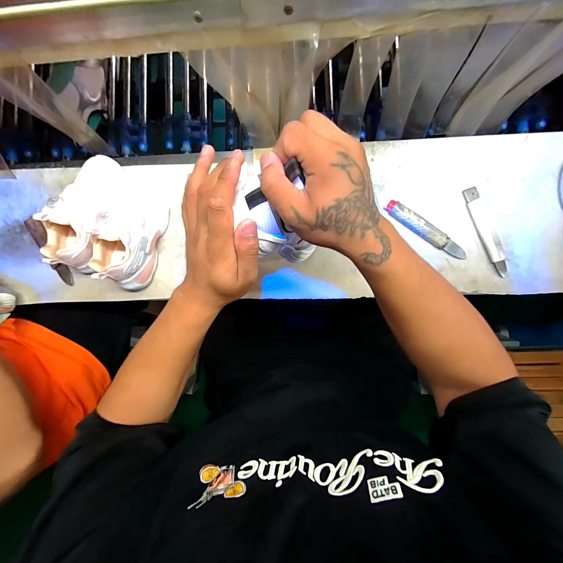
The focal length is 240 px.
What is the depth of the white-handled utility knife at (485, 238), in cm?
43.9
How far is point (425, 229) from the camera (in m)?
0.44
